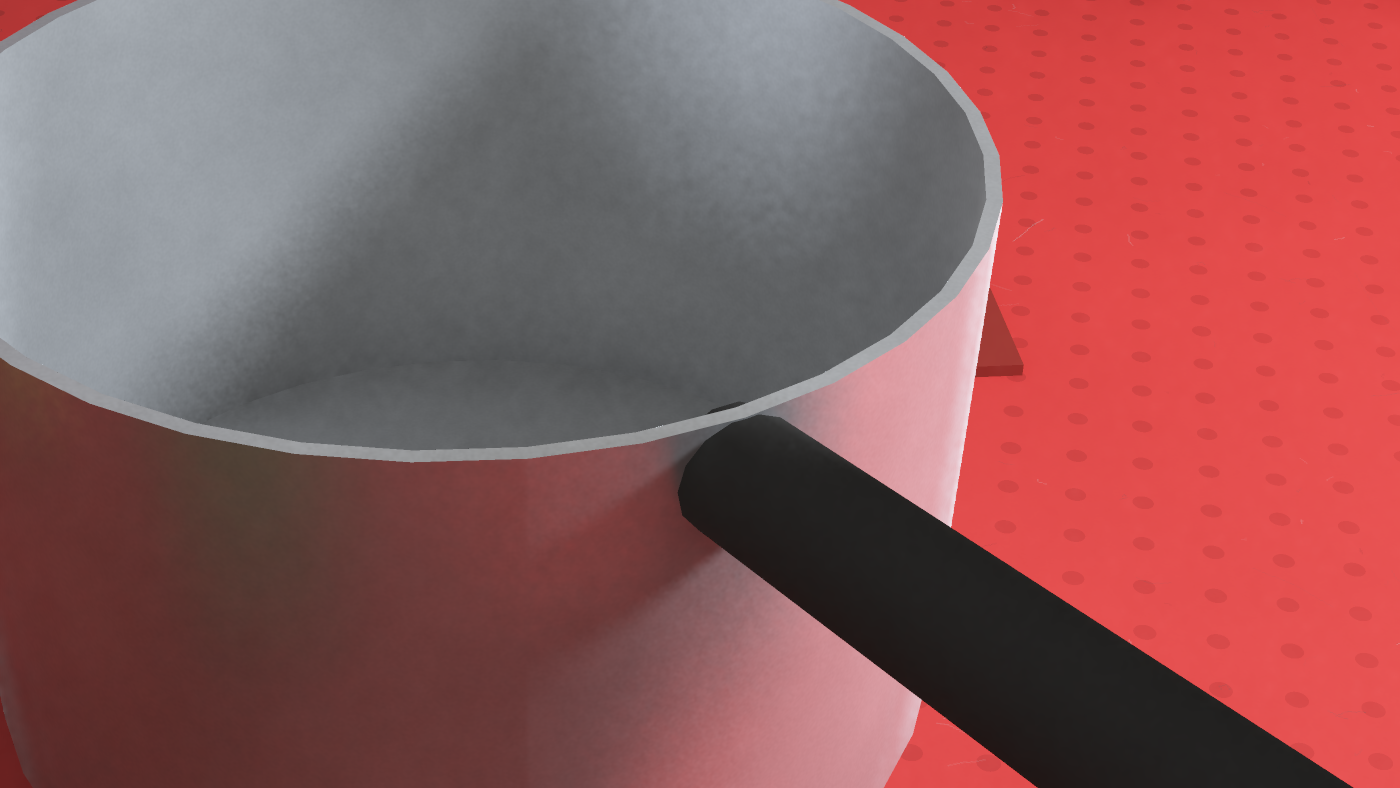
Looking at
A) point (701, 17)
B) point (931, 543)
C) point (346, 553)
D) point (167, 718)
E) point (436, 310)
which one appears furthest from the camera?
point (436, 310)

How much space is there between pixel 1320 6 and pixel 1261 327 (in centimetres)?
21.2

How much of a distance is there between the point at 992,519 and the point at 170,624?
0.216 metres

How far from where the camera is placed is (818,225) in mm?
497

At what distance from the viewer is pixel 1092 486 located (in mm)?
528

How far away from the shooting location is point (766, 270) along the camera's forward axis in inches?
20.27

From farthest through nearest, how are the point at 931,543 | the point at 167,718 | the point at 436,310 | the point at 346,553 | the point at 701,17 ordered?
the point at 436,310
the point at 701,17
the point at 167,718
the point at 346,553
the point at 931,543

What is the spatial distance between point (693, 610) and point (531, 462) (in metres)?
0.045

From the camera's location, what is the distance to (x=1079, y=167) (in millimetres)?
657

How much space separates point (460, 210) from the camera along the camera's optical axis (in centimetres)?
53.2

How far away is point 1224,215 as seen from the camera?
63.6 cm

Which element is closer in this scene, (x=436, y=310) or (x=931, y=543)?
(x=931, y=543)

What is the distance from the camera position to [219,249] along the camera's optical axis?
1.678ft

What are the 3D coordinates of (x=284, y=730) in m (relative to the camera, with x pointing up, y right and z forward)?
(-0.055, -0.068, 0.369)

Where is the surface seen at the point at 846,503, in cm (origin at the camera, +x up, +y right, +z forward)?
(-1.6, 2.1, 31.9)

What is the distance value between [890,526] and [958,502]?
0.211m

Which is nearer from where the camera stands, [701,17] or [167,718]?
[167,718]

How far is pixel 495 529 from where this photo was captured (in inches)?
13.46

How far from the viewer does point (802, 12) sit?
0.477m

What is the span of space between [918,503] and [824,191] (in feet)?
0.372

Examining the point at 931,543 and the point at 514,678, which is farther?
the point at 514,678

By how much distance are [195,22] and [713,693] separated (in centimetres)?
19.9

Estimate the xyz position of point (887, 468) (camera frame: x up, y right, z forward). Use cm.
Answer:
(-1.3, 3.2, 37.9)
